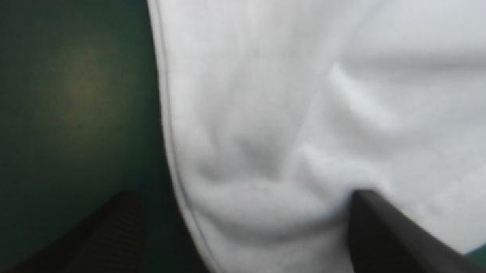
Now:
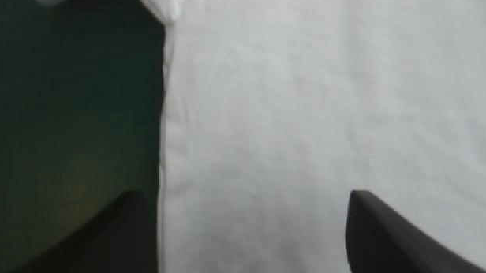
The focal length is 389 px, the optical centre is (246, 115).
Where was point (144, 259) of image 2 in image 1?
on the gripper
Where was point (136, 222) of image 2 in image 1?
on the gripper
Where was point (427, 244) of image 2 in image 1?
on the gripper
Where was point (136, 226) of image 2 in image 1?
on the gripper
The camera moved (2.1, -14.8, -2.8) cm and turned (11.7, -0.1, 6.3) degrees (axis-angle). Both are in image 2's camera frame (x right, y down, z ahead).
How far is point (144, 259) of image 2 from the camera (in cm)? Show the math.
Same point in image 1: it moves with the camera, so can't triangulate
Estimated depth ≈ 11.7 cm
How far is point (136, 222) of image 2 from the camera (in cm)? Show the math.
Same point in image 1: it moves with the camera, so can't triangulate
Estimated depth ≈ 10.7 cm
